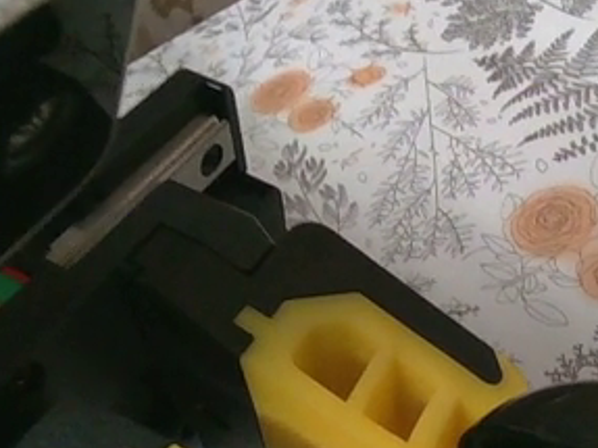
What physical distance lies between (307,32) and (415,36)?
0.085 metres

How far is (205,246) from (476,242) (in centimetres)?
23.5

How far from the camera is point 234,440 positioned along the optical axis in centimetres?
13.5

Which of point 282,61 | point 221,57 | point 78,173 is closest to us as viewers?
point 78,173

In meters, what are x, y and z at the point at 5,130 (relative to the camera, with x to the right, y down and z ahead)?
(-0.025, -0.008, 0.076)

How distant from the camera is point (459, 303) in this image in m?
0.318

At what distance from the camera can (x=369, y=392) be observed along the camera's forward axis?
11.3 centimetres

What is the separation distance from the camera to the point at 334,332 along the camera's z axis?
117 mm

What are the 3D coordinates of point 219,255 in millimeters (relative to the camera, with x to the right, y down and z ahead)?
(-11, 5, 119)

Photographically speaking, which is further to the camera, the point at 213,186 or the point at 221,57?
the point at 221,57

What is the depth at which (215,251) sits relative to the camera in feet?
0.390

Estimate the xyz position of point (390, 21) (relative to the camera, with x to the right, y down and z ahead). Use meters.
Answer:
(0.056, -0.122, 0.501)

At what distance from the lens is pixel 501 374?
119 mm

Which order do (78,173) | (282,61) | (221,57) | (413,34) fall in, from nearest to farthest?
1. (78,173)
2. (413,34)
3. (282,61)
4. (221,57)

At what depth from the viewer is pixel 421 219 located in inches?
14.25

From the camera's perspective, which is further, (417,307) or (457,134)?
(457,134)

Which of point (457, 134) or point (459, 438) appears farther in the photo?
point (457, 134)

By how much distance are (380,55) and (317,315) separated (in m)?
0.380

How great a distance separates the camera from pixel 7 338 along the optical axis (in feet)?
0.361

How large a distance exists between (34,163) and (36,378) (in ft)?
0.127

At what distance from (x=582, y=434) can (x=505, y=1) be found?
41.1cm

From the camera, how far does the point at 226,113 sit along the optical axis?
0.146m

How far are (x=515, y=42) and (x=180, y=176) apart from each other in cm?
33.2
